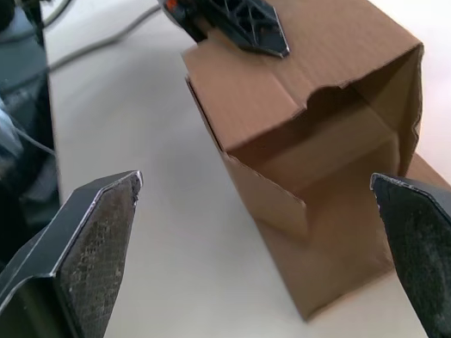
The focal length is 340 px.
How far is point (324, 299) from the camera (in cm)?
16.9
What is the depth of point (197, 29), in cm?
21.8
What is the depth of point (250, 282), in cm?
18.5
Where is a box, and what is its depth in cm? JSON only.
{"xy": [313, 170], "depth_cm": 21.3}
